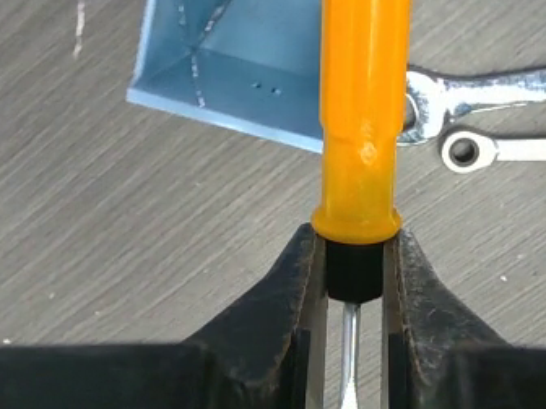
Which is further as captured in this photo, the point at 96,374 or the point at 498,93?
the point at 498,93

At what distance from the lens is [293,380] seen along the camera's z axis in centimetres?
7.4

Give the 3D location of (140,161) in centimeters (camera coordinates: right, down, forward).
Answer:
(-5.7, -1.9, 28.7)

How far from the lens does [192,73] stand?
0.735ft

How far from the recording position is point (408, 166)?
0.272 metres

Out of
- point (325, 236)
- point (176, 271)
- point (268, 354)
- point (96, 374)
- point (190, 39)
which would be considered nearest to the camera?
point (96, 374)

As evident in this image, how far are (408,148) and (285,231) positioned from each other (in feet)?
0.221

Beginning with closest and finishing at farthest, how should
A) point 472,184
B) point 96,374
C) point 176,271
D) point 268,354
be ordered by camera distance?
point 96,374 < point 268,354 < point 472,184 < point 176,271

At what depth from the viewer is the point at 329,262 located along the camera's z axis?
5.21 inches

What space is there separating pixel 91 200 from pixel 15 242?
4.3 cm

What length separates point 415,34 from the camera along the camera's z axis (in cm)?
25.1

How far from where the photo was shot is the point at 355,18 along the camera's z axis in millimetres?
113

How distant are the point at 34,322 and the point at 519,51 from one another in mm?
256

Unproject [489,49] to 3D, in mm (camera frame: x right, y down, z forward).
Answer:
(89, -63, 249)

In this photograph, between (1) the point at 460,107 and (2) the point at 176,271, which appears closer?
(1) the point at 460,107

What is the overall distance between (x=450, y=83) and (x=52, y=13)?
16.5 centimetres

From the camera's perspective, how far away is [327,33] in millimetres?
118

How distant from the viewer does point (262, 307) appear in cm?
9.6

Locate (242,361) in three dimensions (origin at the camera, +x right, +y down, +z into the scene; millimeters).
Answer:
(-3, 17, 73)

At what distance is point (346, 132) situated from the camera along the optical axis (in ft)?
0.401

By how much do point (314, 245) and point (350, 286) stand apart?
0.51 inches

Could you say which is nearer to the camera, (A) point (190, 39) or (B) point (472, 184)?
(A) point (190, 39)

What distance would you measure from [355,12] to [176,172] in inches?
7.25
